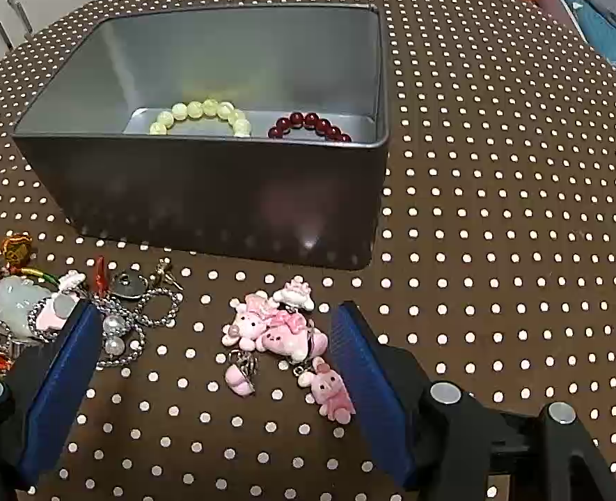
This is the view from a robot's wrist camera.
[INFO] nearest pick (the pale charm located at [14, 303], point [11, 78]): The pale charm located at [14, 303].
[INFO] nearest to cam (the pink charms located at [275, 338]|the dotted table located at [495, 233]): The pink charms.
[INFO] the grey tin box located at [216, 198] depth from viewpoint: 14.7 centimeters.
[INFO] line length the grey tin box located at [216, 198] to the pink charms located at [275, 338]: 5.3 centimeters.
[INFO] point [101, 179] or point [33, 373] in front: Point [33, 373].
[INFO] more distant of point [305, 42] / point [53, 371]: Point [305, 42].
